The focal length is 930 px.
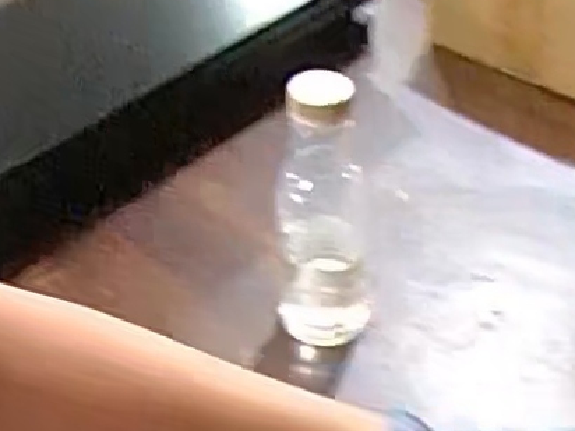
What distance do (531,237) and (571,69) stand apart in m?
0.312

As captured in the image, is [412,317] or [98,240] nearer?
[412,317]

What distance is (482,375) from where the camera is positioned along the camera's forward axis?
67.1 centimetres

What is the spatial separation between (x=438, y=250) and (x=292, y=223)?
173 mm

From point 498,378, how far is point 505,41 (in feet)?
1.560

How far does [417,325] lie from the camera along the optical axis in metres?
0.700

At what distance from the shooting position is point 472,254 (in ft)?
2.452

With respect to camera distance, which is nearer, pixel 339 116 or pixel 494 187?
pixel 339 116

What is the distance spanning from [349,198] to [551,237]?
17.4 centimetres

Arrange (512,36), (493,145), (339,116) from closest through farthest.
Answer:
(339,116) → (493,145) → (512,36)

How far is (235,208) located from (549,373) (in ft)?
1.008

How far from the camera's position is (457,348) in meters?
0.687

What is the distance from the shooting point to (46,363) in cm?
40.3

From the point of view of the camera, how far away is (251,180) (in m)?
0.828

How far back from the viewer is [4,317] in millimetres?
408

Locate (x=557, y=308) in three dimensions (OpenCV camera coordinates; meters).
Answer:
(0.206, 0.071, 0.700)

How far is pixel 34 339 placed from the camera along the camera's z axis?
1.331 ft

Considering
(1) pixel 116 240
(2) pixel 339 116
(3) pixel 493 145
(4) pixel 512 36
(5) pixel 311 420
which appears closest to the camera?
(5) pixel 311 420

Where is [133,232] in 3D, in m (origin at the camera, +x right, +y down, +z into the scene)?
(-0.131, 0.014, 0.792)

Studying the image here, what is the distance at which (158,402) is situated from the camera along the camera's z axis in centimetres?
40.0

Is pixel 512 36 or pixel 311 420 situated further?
pixel 512 36

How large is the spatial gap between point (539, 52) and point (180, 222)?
0.450 m

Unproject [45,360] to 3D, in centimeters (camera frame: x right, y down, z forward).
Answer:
(-10.4, 6.2, 40.4)
